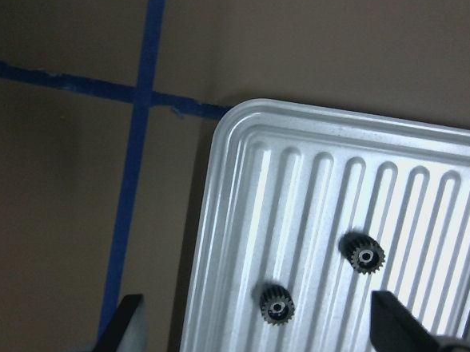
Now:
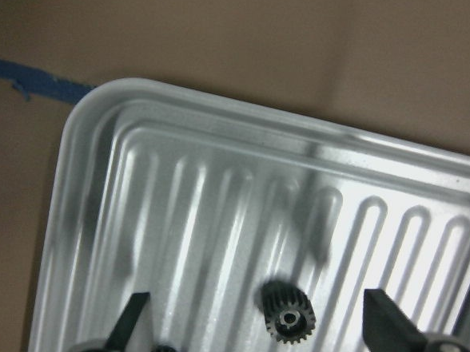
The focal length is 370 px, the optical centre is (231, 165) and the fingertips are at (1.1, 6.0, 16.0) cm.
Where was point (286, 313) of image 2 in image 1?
[363, 253]
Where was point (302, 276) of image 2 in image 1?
[372, 227]
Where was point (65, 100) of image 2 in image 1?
[206, 116]
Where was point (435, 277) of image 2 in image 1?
[467, 222]
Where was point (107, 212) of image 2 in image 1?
[235, 190]
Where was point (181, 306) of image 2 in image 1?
[287, 255]
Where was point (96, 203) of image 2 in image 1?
[228, 184]
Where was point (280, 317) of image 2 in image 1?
[359, 256]
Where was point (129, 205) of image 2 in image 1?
[251, 184]
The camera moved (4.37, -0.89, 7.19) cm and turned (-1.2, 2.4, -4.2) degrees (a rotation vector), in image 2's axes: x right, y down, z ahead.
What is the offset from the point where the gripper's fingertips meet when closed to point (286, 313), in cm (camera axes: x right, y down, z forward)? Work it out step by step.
Match in image 1: (363, 253)
Lens distortion: small
Corrected for the turn = (363, 253) rotated by (1.2, -2.4, 4.2) degrees = (339, 252)
Disparity in y = 252 - 313 = -61 px
Pixels from centre = 252 - 165 = 87 px
Depth = (focal length * move down - pixels from centre * move ahead) / disparity = (370 * (-0.89) - 87 * 7.19) / (-61) = (-329.3 - 625.53) / (-61) = -954.83 / (-61) = 15.7 cm
Right of the camera = (x - centre x) * depth / focal length = (286 - 231) * 15.7 / 370 = 2.3 cm
Down from the camera = (y - centre y) * depth / focal length = (313 - 165) * 15.7 / 370 = 6.3 cm
Offset = (right, down, depth) - fingertips = (2.3, 6.3, 15.7) - (1.1, 6.0, 16.0) = (1.2, 0.3, -0.3) cm
Between the fingers? yes
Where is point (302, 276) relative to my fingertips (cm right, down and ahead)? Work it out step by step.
Match in image 1: (372, 227)
Lens distortion: small
Corrected for the turn = (372, 227) rotated by (1.2, -2.4, 4.2) degrees = (350, 228)
Disparity in x = 350 - 302 = 48 px
Pixels from centre = 350 - 231 = 119 px
Depth = (focal length * move right - pixels from centre * move ahead) / disparity = (370 * 4.37 - 119 * 7.19) / 48 = (1616.9 - 855.61) / 48 = 761.29 / 48 = 15.9 cm
Right of the camera = (x - centre x) * depth / focal length = (302 - 231) * 15.9 / 370 = 3.1 cm
Down from the camera = (y - centre y) * depth / focal length = (276 - 165) * 15.9 / 370 = 4.8 cm
Offset = (right, down, depth) - fingertips = (3.1, 4.8, 15.9) - (1.1, 6.0, 16.0) = (2.0, -1.2, -0.1) cm
Between the fingers? maybe
